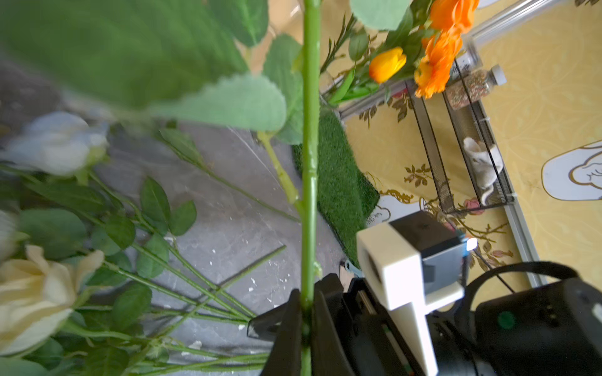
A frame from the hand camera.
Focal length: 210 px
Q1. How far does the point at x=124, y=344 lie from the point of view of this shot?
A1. 221 mm

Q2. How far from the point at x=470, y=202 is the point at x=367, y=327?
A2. 623 mm

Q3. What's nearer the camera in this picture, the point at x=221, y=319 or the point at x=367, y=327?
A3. the point at x=367, y=327

